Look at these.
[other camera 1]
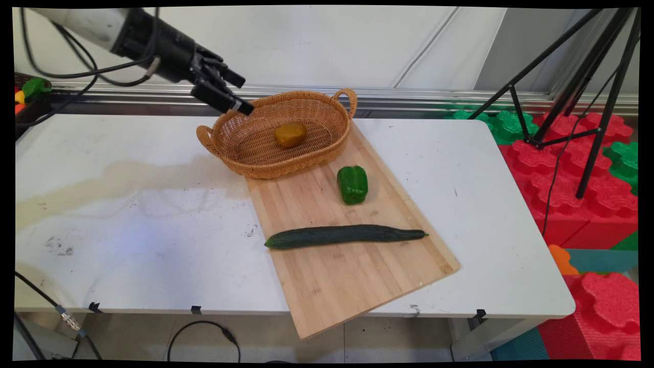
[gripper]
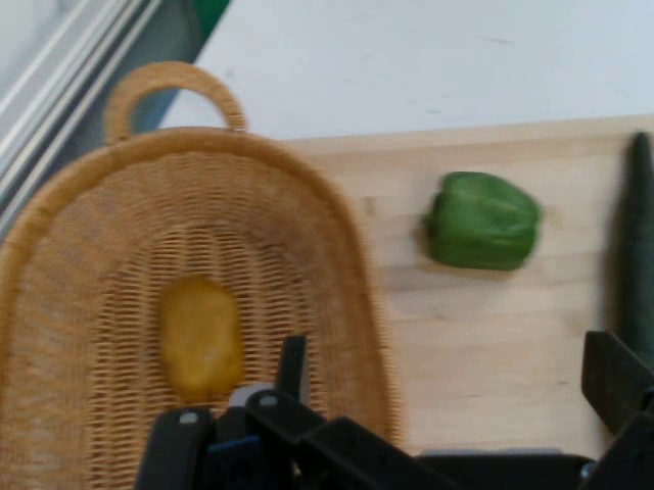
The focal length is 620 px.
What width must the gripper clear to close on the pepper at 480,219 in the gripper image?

8.7 centimeters

